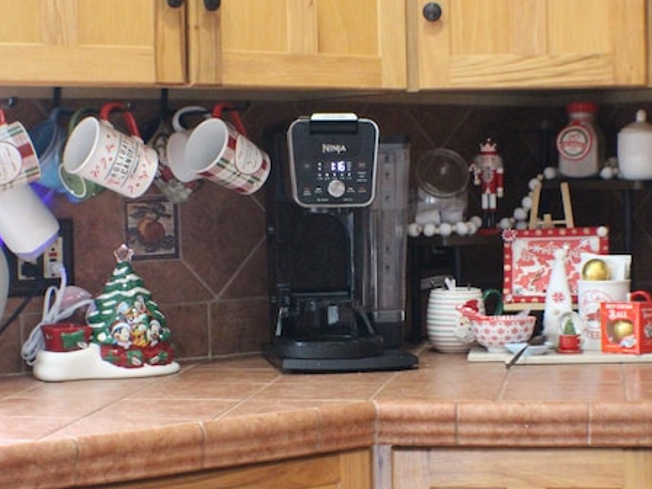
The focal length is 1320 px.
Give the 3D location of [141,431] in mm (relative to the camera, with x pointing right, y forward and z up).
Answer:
(-246, 1763, -250)

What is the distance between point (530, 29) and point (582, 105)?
348 millimetres

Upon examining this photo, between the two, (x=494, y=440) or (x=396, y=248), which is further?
(x=396, y=248)

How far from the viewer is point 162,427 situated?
5.85 feet

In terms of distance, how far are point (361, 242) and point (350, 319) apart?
15cm

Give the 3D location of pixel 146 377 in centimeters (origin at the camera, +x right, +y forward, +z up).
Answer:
(-31, 225, -23)

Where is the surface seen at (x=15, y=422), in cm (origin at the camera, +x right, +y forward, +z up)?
(-43, 184, -25)

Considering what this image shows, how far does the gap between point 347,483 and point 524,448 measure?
27 centimetres

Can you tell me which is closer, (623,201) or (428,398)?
(428,398)

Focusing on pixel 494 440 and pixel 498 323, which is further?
pixel 498 323

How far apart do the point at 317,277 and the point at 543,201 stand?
599 millimetres

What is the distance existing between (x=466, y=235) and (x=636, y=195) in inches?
16.0

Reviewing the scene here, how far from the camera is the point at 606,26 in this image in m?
2.31

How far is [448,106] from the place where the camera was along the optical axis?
2.71 m

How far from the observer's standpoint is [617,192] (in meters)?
2.71

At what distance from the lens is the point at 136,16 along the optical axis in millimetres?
2085

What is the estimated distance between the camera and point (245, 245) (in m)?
2.54

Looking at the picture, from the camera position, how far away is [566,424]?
75.0 inches

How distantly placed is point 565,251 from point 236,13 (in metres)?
0.80

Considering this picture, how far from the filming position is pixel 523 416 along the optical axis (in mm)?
1910

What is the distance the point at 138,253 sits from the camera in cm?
243
